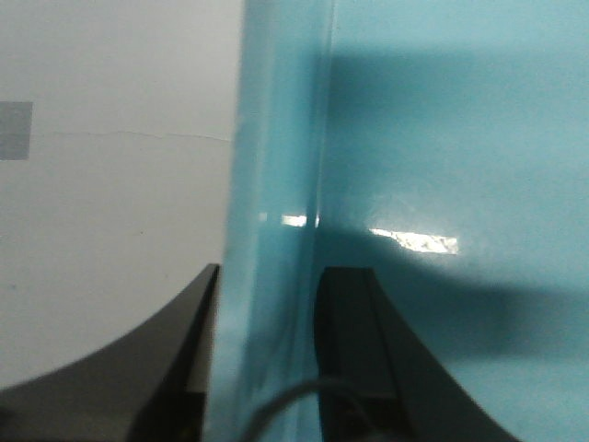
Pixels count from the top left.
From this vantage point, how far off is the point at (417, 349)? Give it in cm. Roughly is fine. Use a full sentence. The point at (417, 349) sits 8 cm from the camera.
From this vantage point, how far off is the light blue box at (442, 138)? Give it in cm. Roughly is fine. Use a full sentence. The light blue box at (442, 138) sits 15 cm from the camera.
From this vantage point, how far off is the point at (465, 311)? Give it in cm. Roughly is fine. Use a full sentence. The point at (465, 311) sits 15 cm from the camera.
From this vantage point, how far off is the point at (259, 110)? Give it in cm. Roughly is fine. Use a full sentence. The point at (259, 110) sits 13 cm from the camera.
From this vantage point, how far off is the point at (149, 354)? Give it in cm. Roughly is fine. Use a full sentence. The point at (149, 354) sits 7 cm from the camera.
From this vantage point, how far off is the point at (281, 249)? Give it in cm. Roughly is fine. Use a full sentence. The point at (281, 249) sits 11 cm from the camera.
